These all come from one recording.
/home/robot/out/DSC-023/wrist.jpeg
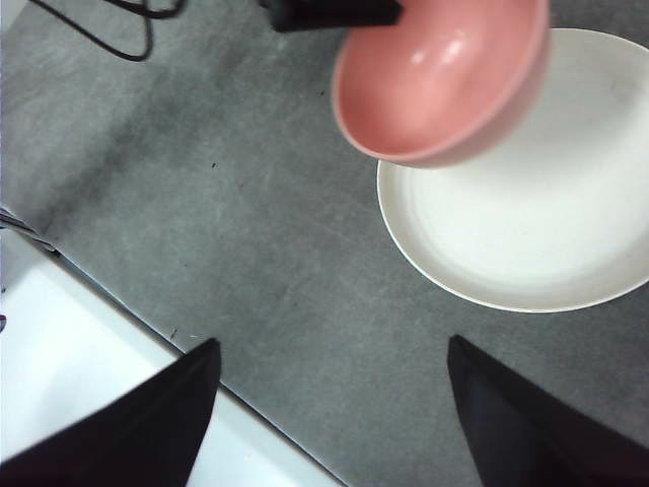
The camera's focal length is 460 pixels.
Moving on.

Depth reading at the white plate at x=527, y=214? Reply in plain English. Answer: Relative to the camera, the white plate at x=527, y=214 sits at a depth of 30.4 cm.
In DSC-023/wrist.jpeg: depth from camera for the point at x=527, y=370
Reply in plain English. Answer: The distance from the camera to the point at x=527, y=370 comes out to 27.9 cm.
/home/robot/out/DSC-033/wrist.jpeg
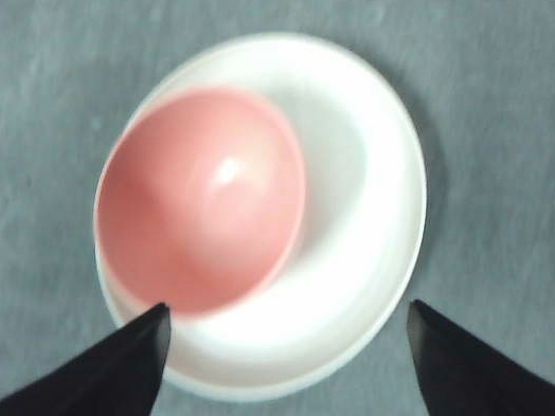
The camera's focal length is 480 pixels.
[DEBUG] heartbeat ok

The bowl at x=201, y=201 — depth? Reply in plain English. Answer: Looking through the camera, the bowl at x=201, y=201 is about 30.5 cm away.
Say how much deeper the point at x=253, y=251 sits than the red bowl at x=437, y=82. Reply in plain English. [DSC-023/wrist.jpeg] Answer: Subtracting the depth of the red bowl at x=437, y=82 from that of the point at x=253, y=251 gives 9.2 cm.
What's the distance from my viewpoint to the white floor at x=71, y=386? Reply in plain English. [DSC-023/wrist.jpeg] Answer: From where the picture was taken, the white floor at x=71, y=386 is about 40.4 cm away.
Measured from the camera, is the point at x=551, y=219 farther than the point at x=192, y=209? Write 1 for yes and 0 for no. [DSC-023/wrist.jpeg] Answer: 0
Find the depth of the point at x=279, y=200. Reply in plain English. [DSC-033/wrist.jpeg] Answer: The z-distance from the camera to the point at x=279, y=200 is 28.0 cm.
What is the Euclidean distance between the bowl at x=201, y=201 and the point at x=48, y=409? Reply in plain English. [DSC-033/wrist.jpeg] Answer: The straight-line distance between the bowl at x=201, y=201 and the point at x=48, y=409 is 23.2 cm.
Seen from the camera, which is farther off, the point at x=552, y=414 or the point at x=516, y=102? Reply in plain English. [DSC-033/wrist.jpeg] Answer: Between the point at x=552, y=414 and the point at x=516, y=102, the object deeper in the scene is the point at x=516, y=102.
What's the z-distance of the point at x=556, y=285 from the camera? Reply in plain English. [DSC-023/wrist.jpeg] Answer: The camera sees the point at x=556, y=285 at a depth of 28.1 cm.
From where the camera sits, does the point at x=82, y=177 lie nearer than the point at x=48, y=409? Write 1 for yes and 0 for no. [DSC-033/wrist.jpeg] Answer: 0
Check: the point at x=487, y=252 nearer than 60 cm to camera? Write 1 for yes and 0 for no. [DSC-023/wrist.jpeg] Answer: 1
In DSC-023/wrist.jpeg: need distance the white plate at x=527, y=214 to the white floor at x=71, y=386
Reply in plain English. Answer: Measured in 3D, the distance from the white plate at x=527, y=214 to the white floor at x=71, y=386 is 40.0 cm.
